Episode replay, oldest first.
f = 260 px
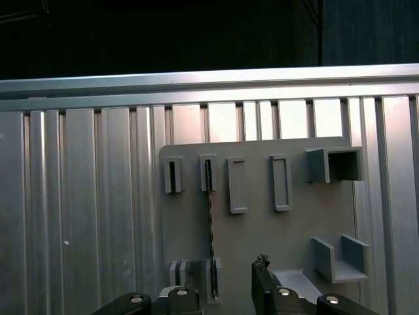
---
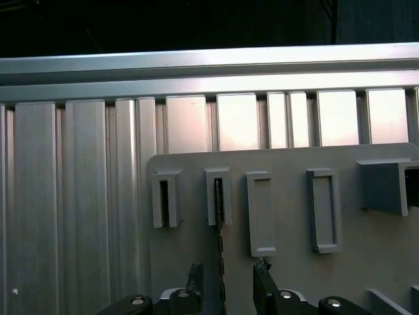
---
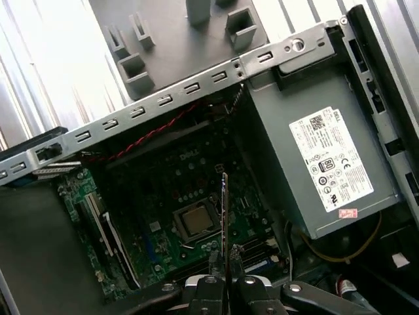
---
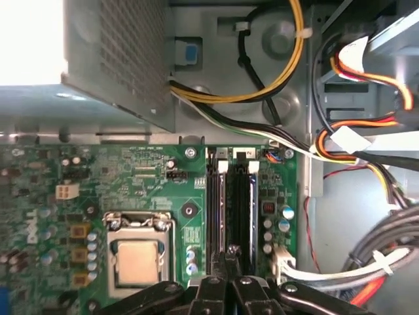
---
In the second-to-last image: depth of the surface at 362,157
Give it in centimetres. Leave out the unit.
20.8

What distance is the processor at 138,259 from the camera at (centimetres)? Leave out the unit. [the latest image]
19.1

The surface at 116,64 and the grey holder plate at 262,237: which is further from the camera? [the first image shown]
surface at 116,64

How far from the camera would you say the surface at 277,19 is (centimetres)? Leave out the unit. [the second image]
104.3

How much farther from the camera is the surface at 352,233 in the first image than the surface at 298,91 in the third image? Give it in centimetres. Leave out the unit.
7.4

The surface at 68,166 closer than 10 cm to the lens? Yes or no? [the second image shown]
no

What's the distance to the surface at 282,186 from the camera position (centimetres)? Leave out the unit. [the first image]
27.3

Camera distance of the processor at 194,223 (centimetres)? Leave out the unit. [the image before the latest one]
34.3

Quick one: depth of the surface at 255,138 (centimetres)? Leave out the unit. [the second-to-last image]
26.2

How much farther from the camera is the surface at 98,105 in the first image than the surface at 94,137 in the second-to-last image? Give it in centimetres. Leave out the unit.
9.8

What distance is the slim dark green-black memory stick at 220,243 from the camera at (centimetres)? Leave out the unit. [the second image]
18.0

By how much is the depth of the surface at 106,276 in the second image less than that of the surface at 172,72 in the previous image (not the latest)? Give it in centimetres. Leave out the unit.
16.0

